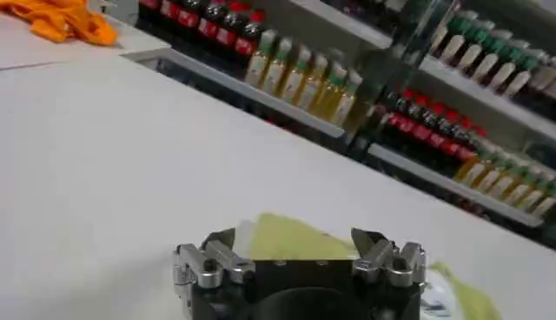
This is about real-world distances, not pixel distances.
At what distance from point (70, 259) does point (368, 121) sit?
0.967 meters

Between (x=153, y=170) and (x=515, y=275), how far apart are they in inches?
23.87

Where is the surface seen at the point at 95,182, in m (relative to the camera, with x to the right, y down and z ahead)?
(-0.165, 0.017, 0.256)

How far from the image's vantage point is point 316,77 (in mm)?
1072

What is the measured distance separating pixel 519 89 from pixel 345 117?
66.2 cm

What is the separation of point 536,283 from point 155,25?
49.06 inches

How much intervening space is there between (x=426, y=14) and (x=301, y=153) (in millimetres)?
693

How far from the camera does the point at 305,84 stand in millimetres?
1076

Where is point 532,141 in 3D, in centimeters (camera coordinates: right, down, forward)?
(131.0, -11.5, 146.6)

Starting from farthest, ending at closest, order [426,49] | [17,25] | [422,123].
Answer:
1. [422,123]
2. [426,49]
3. [17,25]

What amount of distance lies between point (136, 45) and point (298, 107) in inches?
23.68

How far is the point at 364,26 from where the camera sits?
0.982 m

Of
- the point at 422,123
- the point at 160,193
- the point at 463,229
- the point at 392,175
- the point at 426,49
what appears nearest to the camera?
the point at 160,193

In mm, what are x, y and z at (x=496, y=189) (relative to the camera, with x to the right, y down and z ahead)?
(929, 109, 1213)

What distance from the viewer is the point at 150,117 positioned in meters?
0.399

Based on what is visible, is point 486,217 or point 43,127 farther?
point 486,217

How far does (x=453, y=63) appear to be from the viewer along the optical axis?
106.7 centimetres

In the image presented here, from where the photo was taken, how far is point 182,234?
0.250 m

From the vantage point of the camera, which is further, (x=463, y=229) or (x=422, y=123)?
(x=422, y=123)

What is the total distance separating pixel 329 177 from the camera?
1.626ft

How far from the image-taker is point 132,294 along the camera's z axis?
188 mm

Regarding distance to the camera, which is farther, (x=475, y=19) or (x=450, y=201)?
(x=450, y=201)

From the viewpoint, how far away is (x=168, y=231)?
0.805 feet
